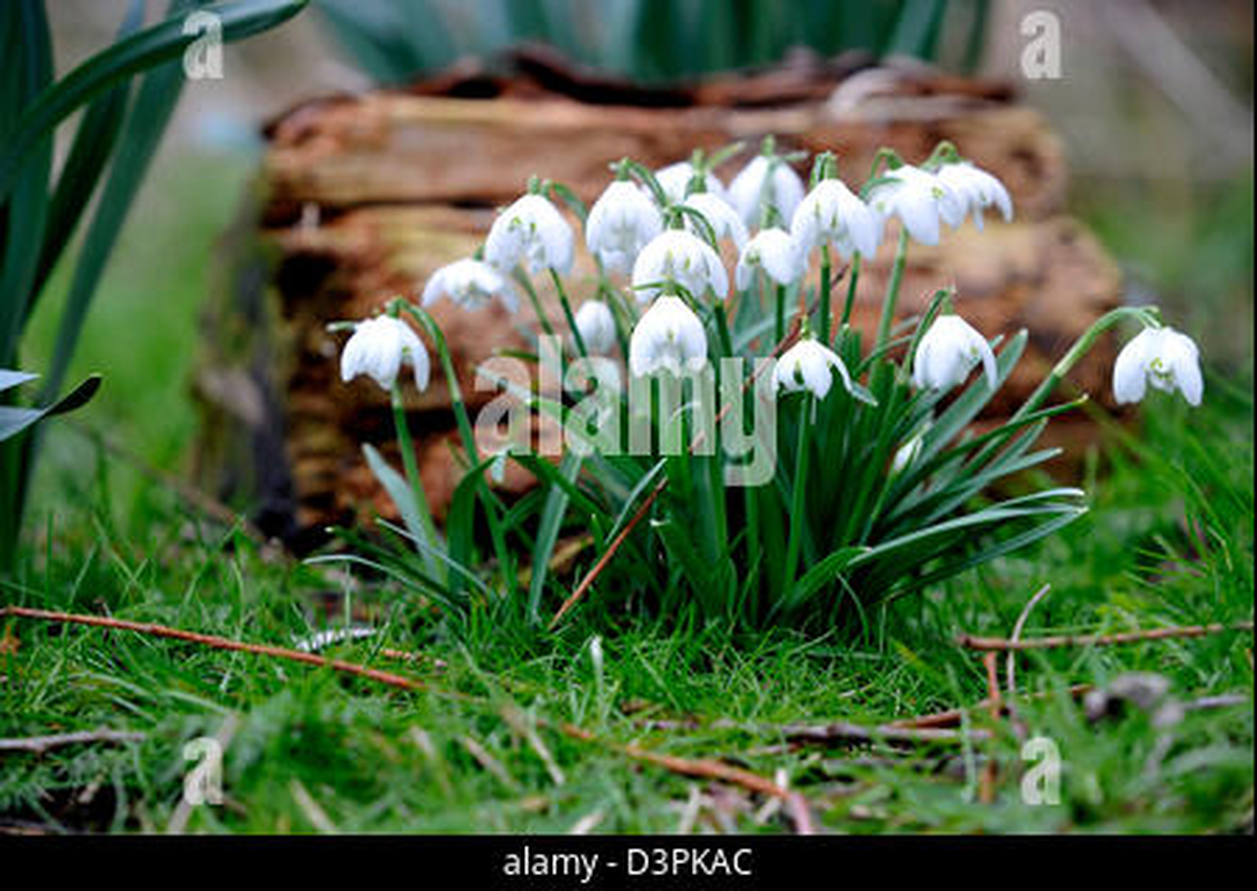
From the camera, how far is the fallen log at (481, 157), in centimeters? 75.1 centimeters.
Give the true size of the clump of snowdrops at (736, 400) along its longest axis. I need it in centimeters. 25.5 centimeters.
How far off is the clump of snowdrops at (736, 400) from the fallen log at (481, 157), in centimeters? 28.3 centimeters.
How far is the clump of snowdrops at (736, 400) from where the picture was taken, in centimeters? 51.0 centimeters.
